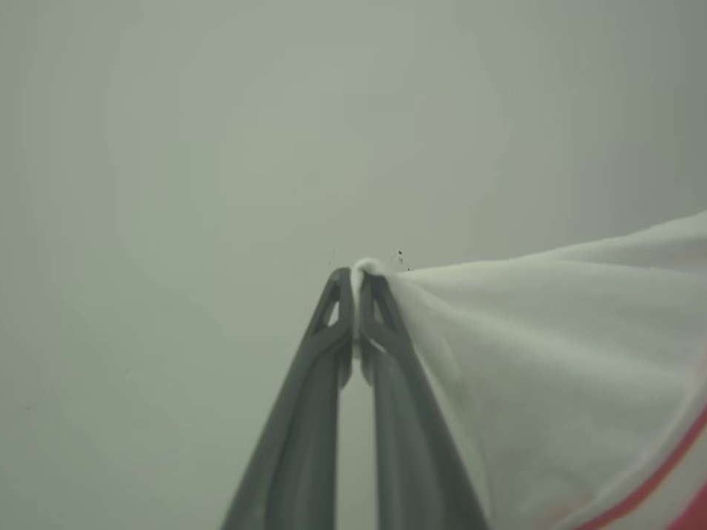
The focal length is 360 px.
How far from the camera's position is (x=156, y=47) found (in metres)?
0.443

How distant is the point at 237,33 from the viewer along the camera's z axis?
45.7 centimetres

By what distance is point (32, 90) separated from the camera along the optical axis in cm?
43.2

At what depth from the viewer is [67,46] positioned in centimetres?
43.2

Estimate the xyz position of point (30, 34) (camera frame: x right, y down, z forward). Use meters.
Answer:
(-0.401, -0.285, 0.429)

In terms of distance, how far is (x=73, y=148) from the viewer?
43.4cm

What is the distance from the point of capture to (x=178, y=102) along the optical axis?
0.447m

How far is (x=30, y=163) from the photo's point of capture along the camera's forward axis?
0.430 m

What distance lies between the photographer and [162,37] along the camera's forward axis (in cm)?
44.4

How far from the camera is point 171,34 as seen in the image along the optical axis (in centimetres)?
44.5

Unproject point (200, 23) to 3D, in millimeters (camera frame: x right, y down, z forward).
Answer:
(-195, -309, 450)

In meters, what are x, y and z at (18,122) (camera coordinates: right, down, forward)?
(-0.409, -0.174, 0.431)

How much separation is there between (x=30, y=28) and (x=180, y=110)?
0.214 m
